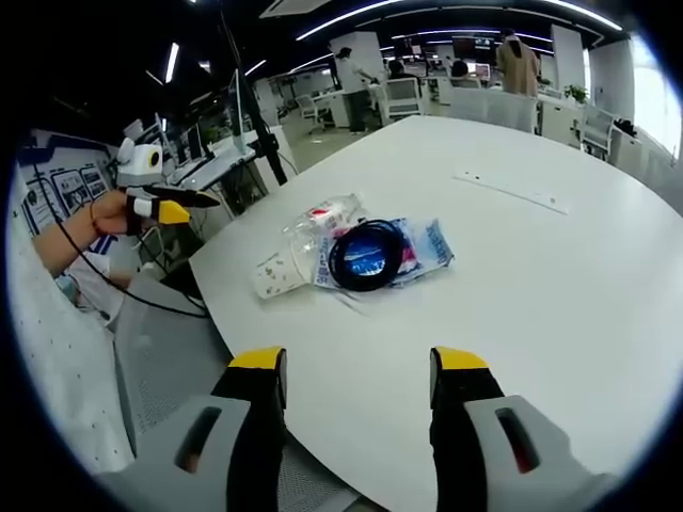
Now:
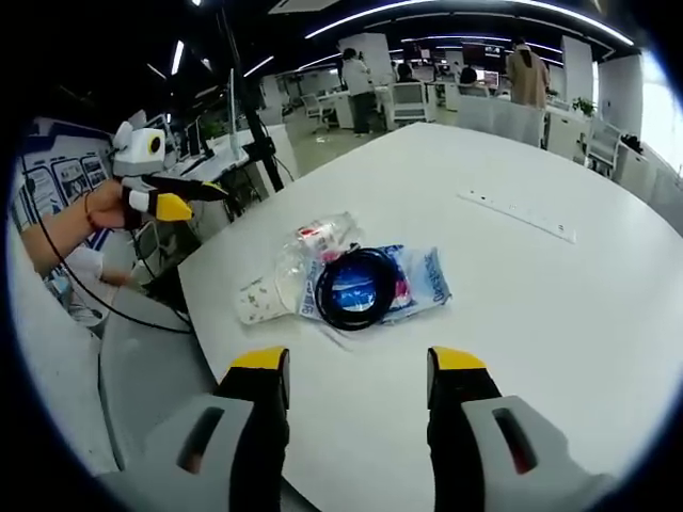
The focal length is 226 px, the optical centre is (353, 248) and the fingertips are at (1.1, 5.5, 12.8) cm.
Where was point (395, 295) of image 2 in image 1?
[402, 261]
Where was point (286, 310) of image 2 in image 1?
[302, 281]
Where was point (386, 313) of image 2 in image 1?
[395, 276]
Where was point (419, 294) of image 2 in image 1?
[425, 258]
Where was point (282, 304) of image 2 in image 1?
[299, 274]
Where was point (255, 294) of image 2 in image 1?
[272, 267]
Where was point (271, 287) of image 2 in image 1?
[288, 259]
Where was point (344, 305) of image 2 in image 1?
[356, 272]
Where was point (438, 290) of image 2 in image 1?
[441, 253]
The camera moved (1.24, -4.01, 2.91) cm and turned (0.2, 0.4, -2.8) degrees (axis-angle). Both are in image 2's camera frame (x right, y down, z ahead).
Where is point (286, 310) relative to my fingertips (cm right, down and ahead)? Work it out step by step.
Same point in image 1: (302, 281)
Lens distortion: too large to triangulate
Depth ≈ 28.0 cm
Right of the camera ≈ -8.9 cm
Down from the camera ≈ 8.2 cm
Offset = (right, down, depth) - fingertips = (-8.9, 8.2, 28.0) - (1.1, 5.5, 12.8) = (-10.0, 2.7, 15.2) cm
Between the fingers? no
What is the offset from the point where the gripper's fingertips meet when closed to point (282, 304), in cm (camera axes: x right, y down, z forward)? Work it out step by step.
Same point in image 1: (299, 274)
Lens distortion: too large to triangulate
Depth ≈ 27.5 cm
Right of the camera ≈ -9.2 cm
Down from the camera ≈ 7.2 cm
Offset = (right, down, depth) - fingertips = (-9.2, 7.2, 27.5) - (1.1, 5.5, 12.8) = (-10.3, 1.7, 14.7) cm
Between the fingers? no
